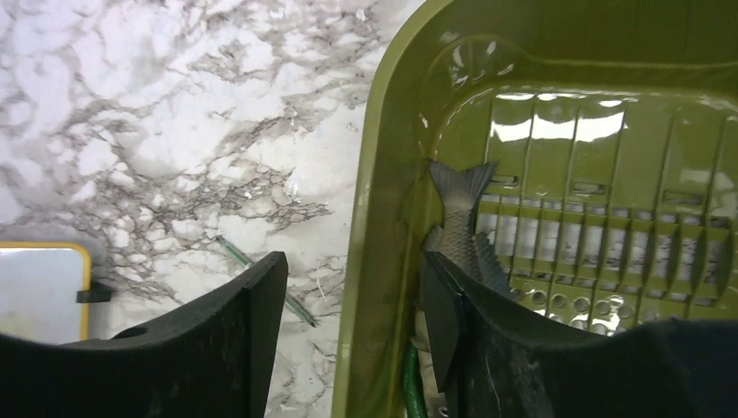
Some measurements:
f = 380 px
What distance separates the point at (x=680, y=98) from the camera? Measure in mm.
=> ~269 mm
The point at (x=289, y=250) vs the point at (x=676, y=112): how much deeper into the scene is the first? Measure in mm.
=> ~105 mm
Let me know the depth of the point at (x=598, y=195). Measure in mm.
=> ~290 mm
